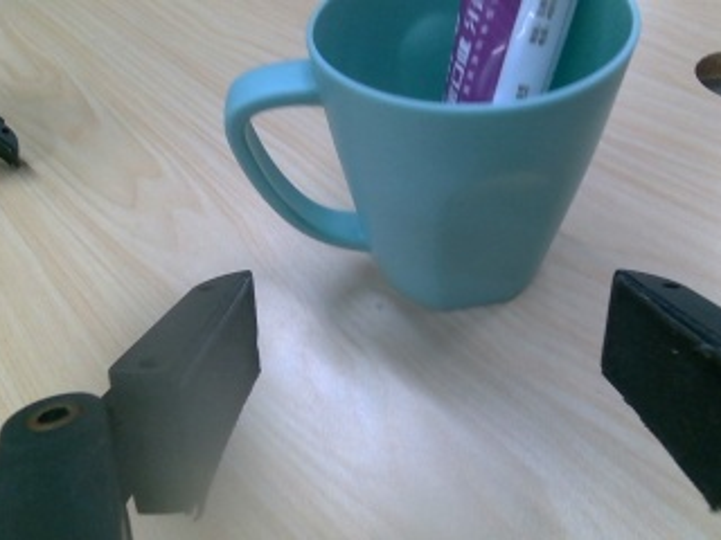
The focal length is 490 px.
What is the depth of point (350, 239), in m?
0.19
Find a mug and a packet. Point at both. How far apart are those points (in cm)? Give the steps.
Mug: pixel (465, 172), depth ≈ 12.3 cm
Packet: pixel (512, 30), depth ≈ 14.0 cm
Offset in the image plane ≈ 4.7 cm
Depth offset = 14.0 - 12.3 = 1.7 cm
Straight-line distance = √(offset in the image plane² + depth offset²) = √(4.7² + 1.7²) = 5.0 cm
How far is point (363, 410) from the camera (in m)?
0.17
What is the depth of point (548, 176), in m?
0.13
